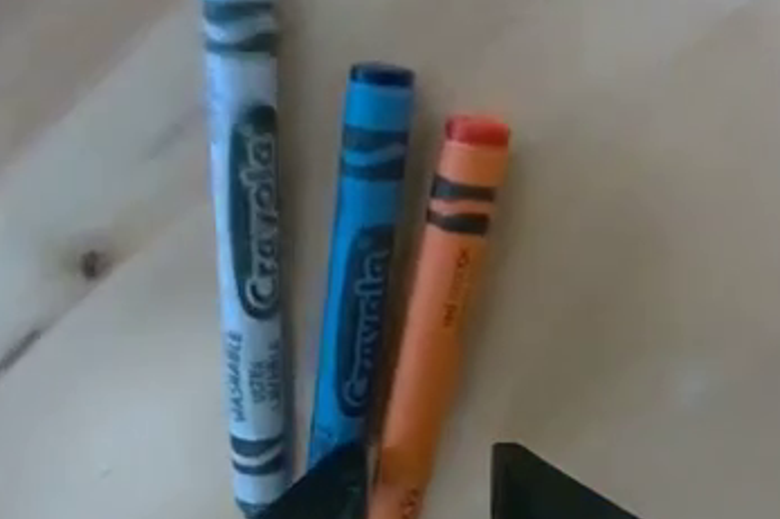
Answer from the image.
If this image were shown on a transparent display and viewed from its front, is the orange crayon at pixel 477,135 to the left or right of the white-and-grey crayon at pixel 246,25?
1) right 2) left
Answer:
1) right
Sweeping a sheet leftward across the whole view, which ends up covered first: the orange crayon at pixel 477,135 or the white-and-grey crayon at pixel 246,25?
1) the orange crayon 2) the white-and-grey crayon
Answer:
1) the orange crayon
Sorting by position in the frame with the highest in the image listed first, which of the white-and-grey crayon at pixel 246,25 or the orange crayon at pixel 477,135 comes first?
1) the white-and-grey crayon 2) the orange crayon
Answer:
1) the white-and-grey crayon
